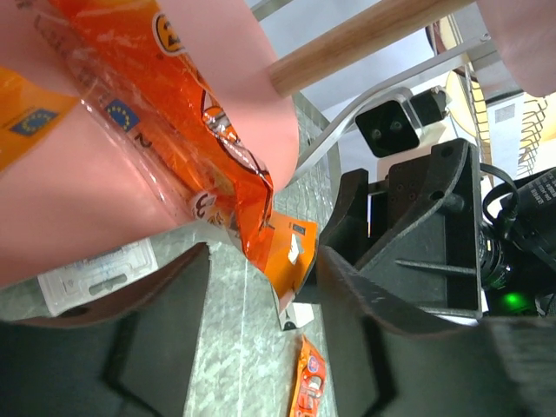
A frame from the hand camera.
Which of the spot at pixel <437, 302> and the spot at pixel <148, 101> is at the greater distance from the camera?
spot at pixel <437, 302>
Is the spot at pixel <195, 24> or the spot at pixel <188, 283> the nearer one?
spot at pixel <188, 283>
Please tell me the depth of the spot at pixel <483, 261> as seen from the camera. (in centimetres) Digits only.
23.2
Camera distance of the spot at pixel <61, 233>? (in centimetres) Digits only.
11.0
What distance is the spot at pixel <393, 303> from the camera at? (in centimetres) Digits only.
8.3
